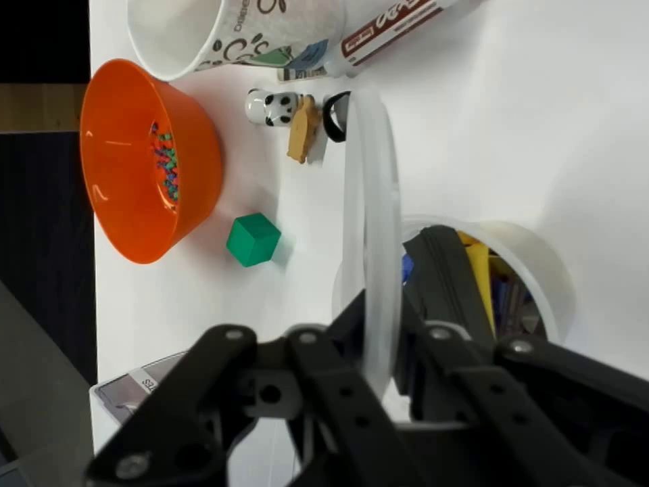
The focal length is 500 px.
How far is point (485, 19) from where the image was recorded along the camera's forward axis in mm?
274

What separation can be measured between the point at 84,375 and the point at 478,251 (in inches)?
121.35

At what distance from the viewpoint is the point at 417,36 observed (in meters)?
0.302

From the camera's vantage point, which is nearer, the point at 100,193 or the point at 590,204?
the point at 590,204

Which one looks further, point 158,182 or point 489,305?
point 158,182

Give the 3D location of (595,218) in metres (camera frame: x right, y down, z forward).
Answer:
(0.132, -0.012, 0.253)

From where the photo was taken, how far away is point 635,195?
0.789ft

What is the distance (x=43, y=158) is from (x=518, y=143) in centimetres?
284.0

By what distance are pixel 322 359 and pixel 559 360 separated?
0.054m

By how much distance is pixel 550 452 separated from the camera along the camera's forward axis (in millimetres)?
80

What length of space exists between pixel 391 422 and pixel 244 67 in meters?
0.368

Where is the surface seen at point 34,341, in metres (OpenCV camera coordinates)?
(-1.967, 0.664, 3.229)

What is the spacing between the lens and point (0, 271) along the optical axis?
3.430 m

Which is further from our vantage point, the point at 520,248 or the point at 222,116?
the point at 222,116

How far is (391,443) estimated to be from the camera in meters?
0.082

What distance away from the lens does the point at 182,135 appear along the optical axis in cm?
37.9

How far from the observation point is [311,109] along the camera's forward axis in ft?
1.145
